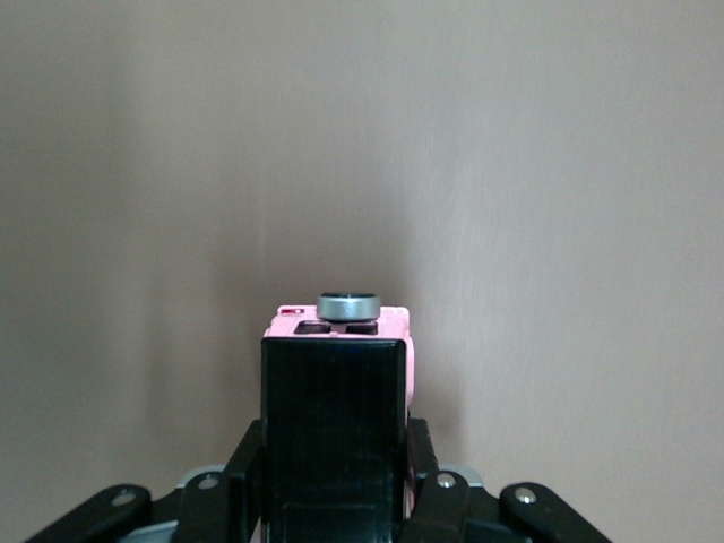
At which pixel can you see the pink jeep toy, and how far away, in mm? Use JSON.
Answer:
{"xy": [335, 395], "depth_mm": 126}

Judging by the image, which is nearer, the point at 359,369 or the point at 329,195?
the point at 359,369

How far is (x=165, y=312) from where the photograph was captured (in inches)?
6.66

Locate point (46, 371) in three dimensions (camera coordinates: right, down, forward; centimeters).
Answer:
(-12.5, 3.7, 17.1)

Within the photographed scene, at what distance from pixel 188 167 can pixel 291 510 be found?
12.6cm

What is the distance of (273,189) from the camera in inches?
6.56

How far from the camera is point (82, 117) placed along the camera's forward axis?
0.168 meters

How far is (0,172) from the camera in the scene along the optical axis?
0.170 meters

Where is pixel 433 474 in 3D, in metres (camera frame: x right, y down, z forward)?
(0.019, 0.055, 0.120)

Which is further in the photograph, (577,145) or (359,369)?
(577,145)

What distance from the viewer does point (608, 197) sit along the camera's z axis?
0.535ft

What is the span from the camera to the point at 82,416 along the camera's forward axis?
0.171 meters

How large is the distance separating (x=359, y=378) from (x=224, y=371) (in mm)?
69

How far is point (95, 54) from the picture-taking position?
0.550 feet

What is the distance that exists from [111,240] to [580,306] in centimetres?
18.2

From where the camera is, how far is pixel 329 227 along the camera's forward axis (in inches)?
6.55

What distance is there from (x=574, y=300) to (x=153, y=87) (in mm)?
180
